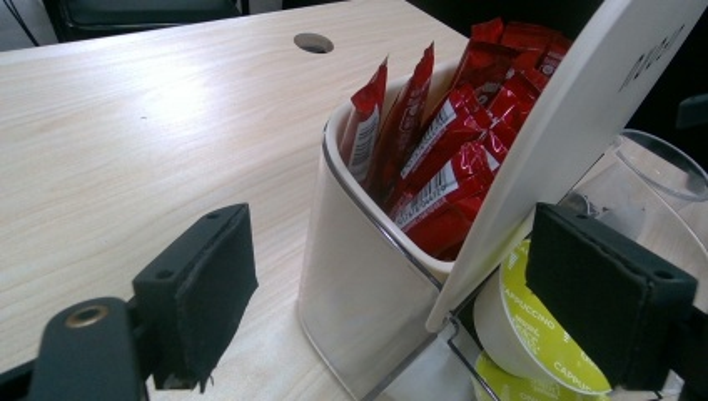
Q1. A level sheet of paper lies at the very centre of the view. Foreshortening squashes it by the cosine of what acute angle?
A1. Roughly 42°

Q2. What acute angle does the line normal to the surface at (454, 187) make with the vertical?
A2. Roughly 58°

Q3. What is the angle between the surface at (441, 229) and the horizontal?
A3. Roughly 73°

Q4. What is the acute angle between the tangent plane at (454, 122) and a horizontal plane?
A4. Roughly 59°

